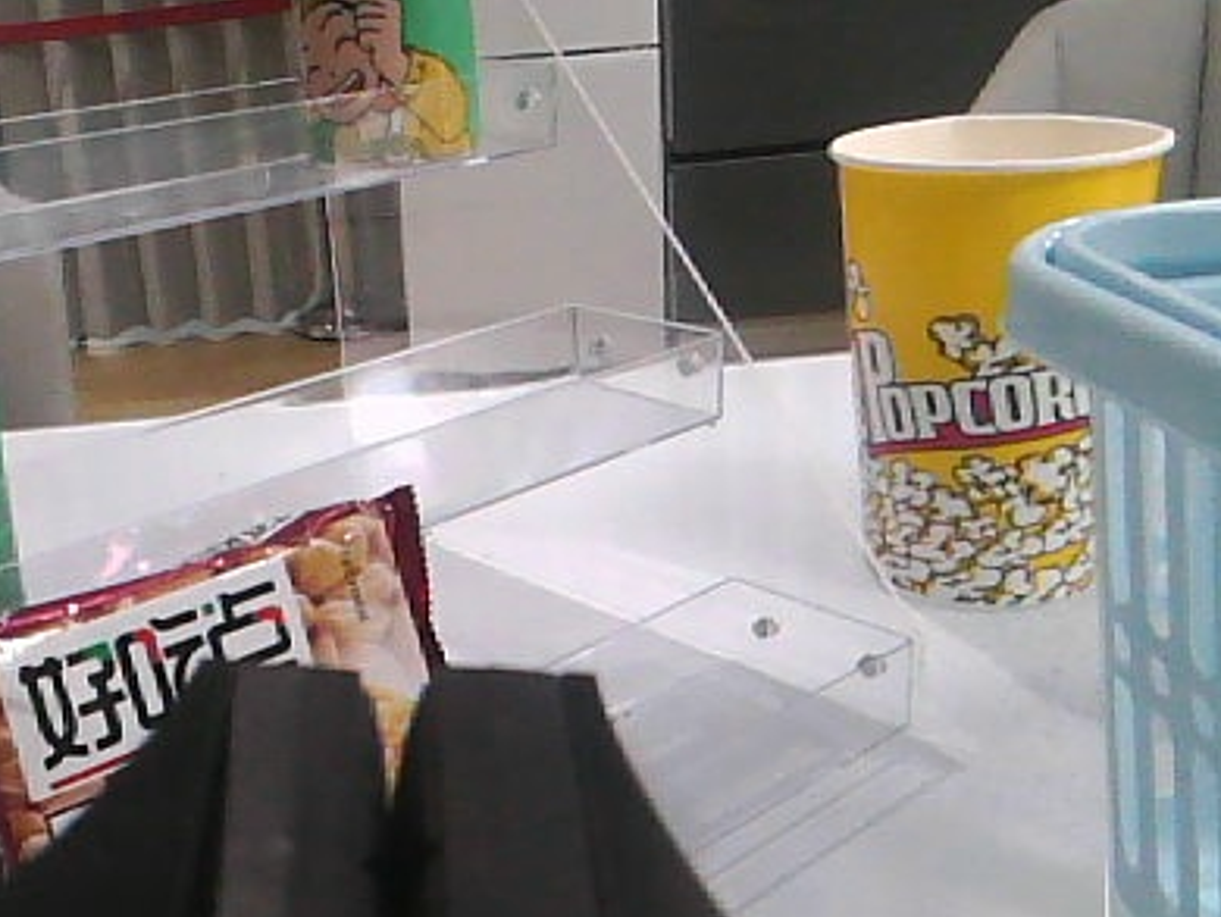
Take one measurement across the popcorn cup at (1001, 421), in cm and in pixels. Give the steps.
Real span ≈ 19.9 cm
Edge pixels: (1001, 114), (1001, 605)
Span in the image = 605 − 114 = 491 px
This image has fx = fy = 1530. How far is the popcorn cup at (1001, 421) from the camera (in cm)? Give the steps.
Depth = focal length × real span / span in the image = 1530 × 19.9 / 491 = 62.0 cm
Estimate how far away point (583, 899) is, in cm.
8.6
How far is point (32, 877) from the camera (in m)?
0.085
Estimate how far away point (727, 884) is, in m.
0.452
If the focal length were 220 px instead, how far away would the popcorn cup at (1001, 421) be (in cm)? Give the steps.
Depth = focal length × real span / span in the image = 220 × 19.9 / 491 = 8.9 cm
